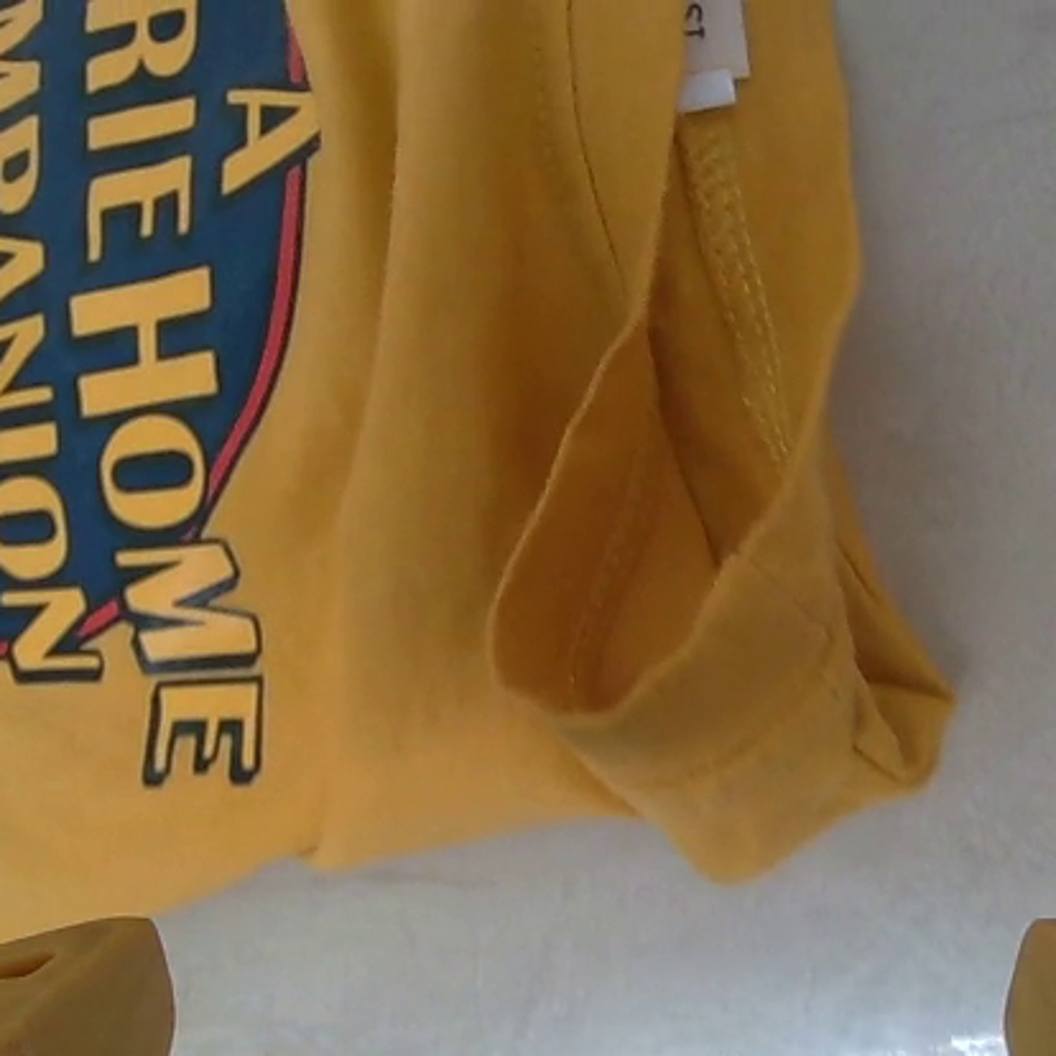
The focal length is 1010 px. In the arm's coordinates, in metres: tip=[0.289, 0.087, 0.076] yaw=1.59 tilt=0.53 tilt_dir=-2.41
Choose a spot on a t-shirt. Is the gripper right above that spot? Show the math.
T-shirt: pixel (307, 457)
Where the gripper would land: (691, 854)
Offset right in the image ~ -0.065 m
Offset up in the image ~ 0.051 m
Image right, in the arm's axes = (cos(yaw), sin(yaw)) = (cos(1.59), sin(1.59)) = (-0.019, 1.000)
Image up, in the arm's axes = (-sin(yaw), cos(yaw)) = (-1.000, -0.019)
Move = offset right * image right + offset up * image up = -0.065 * (-0.019, 1.000) + 0.051 * (-1.000, -0.019) = (-0.050, -0.066) m
Target = tip + move = (0.289, 0.087) + (-0.050, -0.066) = (0.239, 0.021) m
Distance to move = sqrt((-0.050)**2 + (-0.066)**2) = 0.083 m
Lined up (within 0.02 m)? 0.083 >= 0.02, so no
